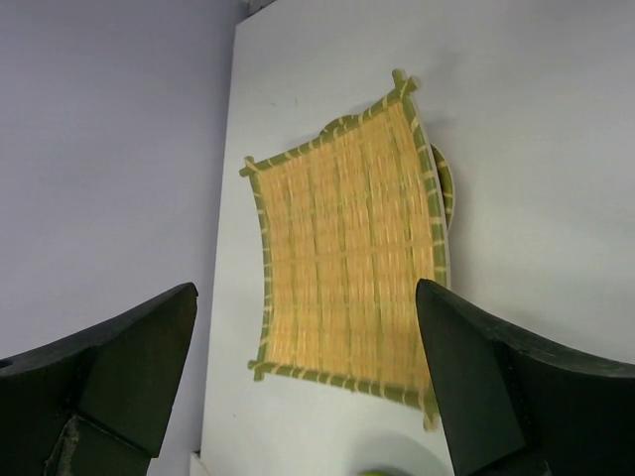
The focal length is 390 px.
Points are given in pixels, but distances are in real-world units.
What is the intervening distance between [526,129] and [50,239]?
535 mm

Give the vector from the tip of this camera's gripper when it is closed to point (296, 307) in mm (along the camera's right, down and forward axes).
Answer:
(-16, 42, 211)

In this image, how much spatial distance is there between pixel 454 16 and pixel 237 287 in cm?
39.6

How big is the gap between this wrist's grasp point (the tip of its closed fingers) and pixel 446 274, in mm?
119

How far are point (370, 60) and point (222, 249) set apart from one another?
0.342 metres

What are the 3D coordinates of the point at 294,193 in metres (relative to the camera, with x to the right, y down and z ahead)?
(-0.023, -0.043, 0.364)

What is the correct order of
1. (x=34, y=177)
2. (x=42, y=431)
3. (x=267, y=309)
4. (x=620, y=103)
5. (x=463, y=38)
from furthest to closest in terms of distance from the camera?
(x=34, y=177) → (x=267, y=309) → (x=463, y=38) → (x=620, y=103) → (x=42, y=431)

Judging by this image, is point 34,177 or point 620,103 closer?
point 620,103

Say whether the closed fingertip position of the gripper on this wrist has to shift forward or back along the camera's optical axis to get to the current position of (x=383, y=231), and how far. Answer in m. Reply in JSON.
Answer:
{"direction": "forward", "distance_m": 0.132}

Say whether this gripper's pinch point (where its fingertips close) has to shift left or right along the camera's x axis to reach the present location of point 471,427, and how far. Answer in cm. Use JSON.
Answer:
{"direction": "right", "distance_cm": 4.4}

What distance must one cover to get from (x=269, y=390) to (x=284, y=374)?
0.128 m

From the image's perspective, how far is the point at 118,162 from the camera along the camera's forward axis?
52.7 centimetres

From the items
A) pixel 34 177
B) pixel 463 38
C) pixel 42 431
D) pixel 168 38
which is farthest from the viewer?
pixel 168 38

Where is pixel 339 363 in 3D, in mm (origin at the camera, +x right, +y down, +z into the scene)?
(16, 97, 310)

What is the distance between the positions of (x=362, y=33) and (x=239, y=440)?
1.638 ft

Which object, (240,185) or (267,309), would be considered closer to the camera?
(267,309)

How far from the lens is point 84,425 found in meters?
0.080

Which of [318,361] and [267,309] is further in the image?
[267,309]

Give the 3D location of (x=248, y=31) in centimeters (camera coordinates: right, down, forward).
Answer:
(-9.8, -29.0, 53.8)

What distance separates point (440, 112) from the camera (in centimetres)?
28.3

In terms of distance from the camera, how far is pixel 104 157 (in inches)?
20.31

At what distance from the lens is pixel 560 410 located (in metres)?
0.061

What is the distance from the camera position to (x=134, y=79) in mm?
524

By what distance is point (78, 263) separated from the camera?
1.685 feet

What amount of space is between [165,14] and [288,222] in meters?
0.385

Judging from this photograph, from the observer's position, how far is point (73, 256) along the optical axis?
1.672 feet

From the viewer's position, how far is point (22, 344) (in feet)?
1.605
